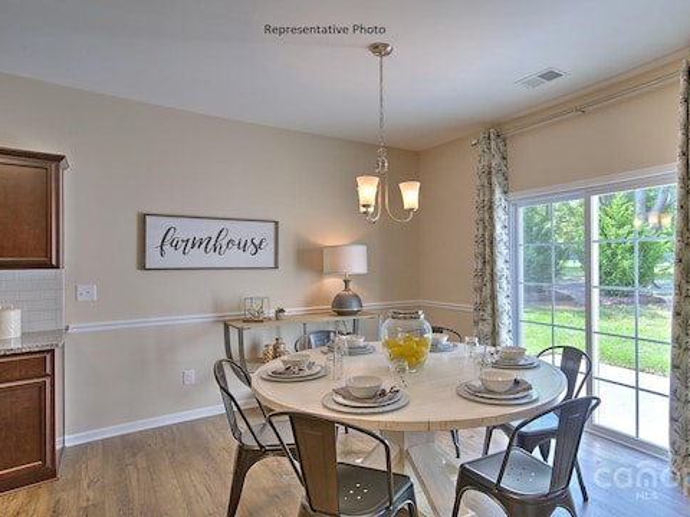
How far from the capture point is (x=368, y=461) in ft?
8.26

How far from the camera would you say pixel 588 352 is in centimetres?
331

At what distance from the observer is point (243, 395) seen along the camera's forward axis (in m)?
4.27

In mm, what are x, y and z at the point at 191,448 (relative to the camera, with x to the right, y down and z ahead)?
(-1115, 1406, 3380)

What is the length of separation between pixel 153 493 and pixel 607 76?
4059 mm

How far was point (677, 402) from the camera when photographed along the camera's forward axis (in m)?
2.55

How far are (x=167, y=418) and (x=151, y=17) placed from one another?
3.04 meters

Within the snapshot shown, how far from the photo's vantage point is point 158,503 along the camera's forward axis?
2.65 metres

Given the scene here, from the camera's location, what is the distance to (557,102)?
348 centimetres

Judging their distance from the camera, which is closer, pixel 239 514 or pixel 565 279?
pixel 239 514

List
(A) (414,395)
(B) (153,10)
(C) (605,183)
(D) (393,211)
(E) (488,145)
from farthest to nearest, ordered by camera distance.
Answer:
(D) (393,211), (E) (488,145), (C) (605,183), (B) (153,10), (A) (414,395)

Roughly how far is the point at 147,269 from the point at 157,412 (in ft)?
3.97

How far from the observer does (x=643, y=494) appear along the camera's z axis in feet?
7.92

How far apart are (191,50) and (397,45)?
4.21 feet

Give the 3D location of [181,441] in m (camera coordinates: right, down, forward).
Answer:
(-1.24, 1.41, 3.52)

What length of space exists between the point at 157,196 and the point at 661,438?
4273 mm

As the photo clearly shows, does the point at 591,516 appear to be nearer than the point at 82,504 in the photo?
Yes

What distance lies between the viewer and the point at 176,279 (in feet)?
13.0

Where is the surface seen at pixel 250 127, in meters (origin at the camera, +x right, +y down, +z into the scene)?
(-0.87, -1.24, 4.26)

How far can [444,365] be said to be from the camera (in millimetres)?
2399

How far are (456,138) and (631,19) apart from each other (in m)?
2.35

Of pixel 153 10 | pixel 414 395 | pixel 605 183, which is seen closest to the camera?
pixel 414 395

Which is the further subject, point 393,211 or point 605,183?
point 393,211
